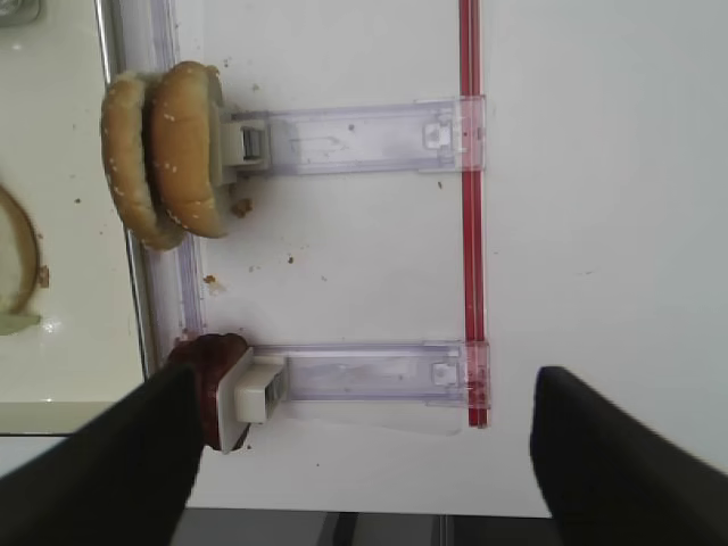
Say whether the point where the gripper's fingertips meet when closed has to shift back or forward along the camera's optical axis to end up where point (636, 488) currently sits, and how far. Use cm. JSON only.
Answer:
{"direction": "back", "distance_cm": 4.1}

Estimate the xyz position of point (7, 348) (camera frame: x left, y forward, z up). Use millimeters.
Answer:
(221, 344, -57)

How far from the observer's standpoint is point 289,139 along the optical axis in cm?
30.5

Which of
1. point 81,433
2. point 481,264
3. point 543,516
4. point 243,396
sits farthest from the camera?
point 543,516

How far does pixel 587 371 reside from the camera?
310 millimetres

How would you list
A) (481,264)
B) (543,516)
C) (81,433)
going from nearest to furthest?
(81,433)
(481,264)
(543,516)

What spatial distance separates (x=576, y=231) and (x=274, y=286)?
169mm

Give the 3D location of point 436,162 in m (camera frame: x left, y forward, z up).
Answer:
(-0.037, 0.299, 0.050)

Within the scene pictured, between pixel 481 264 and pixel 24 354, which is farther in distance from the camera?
pixel 24 354

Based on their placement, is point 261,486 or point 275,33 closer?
point 275,33

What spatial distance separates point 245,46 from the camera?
0.300 meters

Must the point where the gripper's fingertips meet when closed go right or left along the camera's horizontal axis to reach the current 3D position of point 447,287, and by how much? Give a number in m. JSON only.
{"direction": "right", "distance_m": 0.045}

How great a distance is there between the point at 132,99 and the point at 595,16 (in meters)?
0.221

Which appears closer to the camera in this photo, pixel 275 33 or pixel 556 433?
pixel 556 433

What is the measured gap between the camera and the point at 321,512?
1.139 ft

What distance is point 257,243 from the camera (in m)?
0.318

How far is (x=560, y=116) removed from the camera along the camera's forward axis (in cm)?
28.8

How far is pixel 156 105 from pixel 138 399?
16.1 centimetres

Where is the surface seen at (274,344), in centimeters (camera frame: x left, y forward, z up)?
(5.4, 32.7, -5.2)

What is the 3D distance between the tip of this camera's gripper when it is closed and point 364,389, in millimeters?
212

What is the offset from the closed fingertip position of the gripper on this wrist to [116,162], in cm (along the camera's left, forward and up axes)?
(9.8, 10.0, 7.0)

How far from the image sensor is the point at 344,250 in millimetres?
313

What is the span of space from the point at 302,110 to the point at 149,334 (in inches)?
6.17

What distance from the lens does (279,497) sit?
13.57 inches

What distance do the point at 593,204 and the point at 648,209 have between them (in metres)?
0.028

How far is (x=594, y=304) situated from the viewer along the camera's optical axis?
0.303 meters

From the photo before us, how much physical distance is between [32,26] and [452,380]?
305mm
